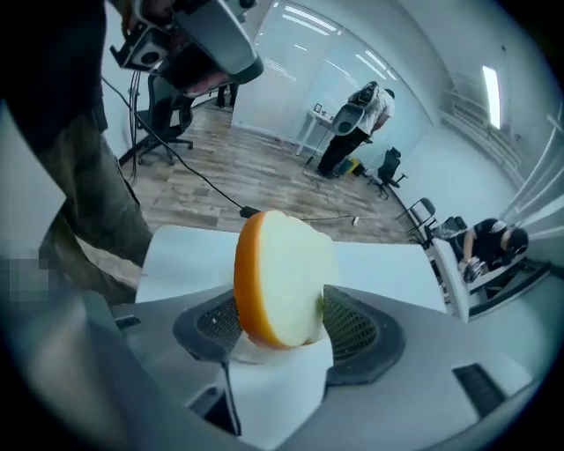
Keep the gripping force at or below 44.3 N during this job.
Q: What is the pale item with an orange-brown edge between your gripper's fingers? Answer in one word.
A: Bread
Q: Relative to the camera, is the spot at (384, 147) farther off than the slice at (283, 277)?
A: Yes.
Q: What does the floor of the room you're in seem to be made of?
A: Wood or wood-look planks
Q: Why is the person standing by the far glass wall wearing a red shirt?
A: Their shirt is white, not red.
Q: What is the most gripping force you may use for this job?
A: I may use at most 44.3 N of gripping force.
